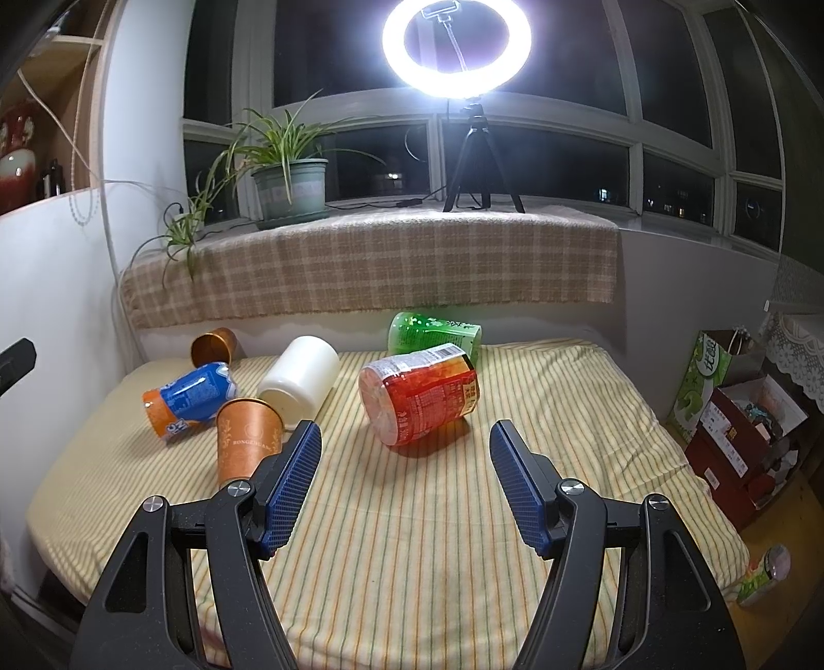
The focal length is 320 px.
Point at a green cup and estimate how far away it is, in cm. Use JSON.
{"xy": [435, 335], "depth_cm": 39.8}
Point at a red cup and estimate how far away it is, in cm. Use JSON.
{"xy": [420, 395], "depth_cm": 26.7}
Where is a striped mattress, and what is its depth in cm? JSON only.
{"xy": [464, 541], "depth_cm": 20.0}
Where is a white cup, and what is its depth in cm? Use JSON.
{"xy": [302, 382], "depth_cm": 31.1}
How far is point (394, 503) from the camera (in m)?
0.24
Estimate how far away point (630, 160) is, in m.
0.94
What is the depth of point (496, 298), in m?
0.45
